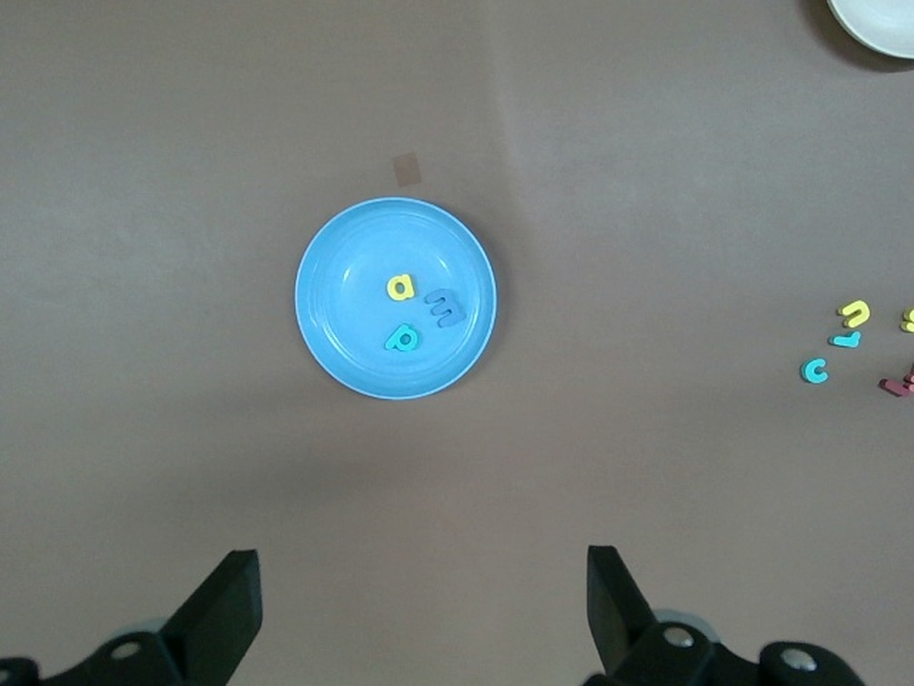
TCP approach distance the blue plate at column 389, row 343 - 40.4 centimeters
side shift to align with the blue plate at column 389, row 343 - Left by 6.4 centimeters
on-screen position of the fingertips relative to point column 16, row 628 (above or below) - Above
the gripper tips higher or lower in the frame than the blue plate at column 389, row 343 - Lower
